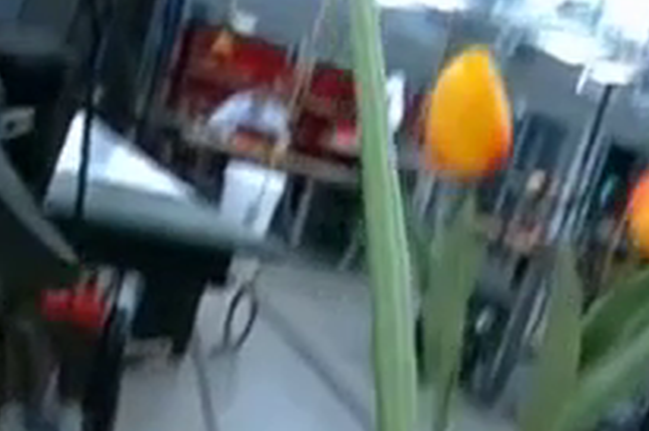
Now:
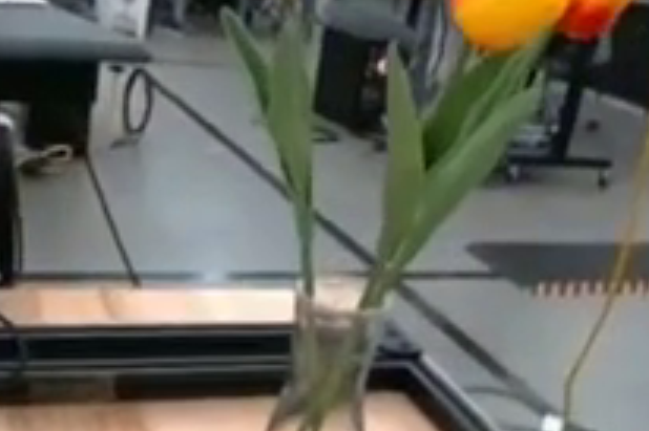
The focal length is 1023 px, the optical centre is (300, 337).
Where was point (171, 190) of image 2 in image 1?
[262, 408]
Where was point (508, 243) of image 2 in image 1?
out of view
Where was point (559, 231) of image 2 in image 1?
out of view
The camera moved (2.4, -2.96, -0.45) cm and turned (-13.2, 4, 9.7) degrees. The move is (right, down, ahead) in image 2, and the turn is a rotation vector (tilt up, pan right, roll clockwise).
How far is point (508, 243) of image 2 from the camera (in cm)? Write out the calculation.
Same point in image 1: out of view, so can't triangulate
Depth by eye ≈ 400.4 cm
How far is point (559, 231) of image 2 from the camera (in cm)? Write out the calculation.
Same point in image 1: out of view, so can't triangulate
Depth by eye ≈ 427.7 cm
